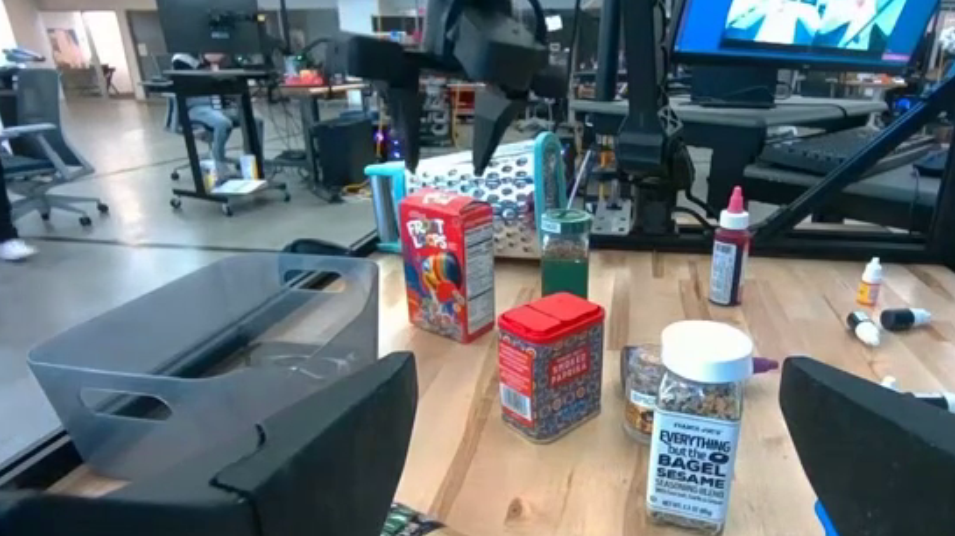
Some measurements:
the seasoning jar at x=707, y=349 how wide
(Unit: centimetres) 4.4 cm.
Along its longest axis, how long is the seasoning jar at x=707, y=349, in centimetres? 12.1 cm.
